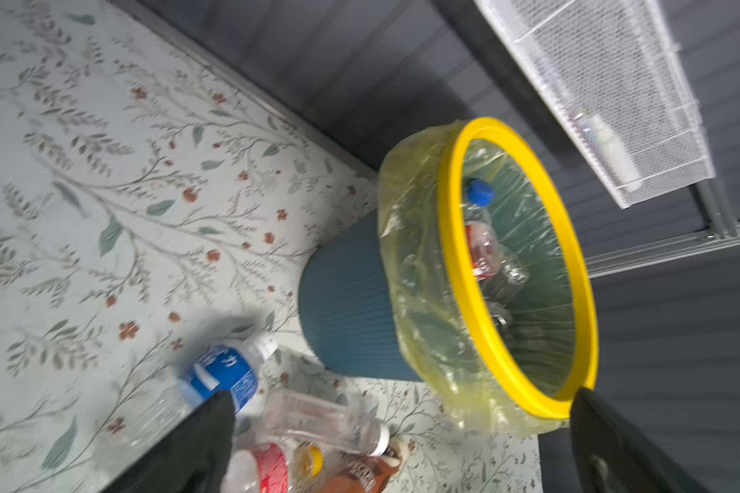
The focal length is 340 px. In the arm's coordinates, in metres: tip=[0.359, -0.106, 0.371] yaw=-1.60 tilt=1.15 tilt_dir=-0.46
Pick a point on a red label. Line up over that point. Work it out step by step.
Red label: at (271, 463)
Going straight down, the gripper lands at: (134, 420)
Gap right in the picture ≈ 0.117 m
Gap up in the picture ≈ -0.036 m
Picture right, in the arm's axes = (cos(yaw), sin(yaw)) = (cos(-1.60), sin(-1.60)) = (-0.029, -1.000)
Picture up, in the arm's axes = (-sin(yaw), cos(yaw)) = (1.000, -0.029)
Move = gap right * picture right + gap up * picture up = 0.117 * (-0.029, -1.000) + (-0.036) * (1.000, -0.029) = (-0.039, -0.116) m
New position = tip + move = (0.359, -0.106) + (-0.039, -0.116) = (0.320, -0.222) m
Distance to move = sqrt((-0.039)^2 + (-0.116)^2) = 0.122 m
Lined up before moving (within 0.02 m)? 0.122 >= 0.02, so no
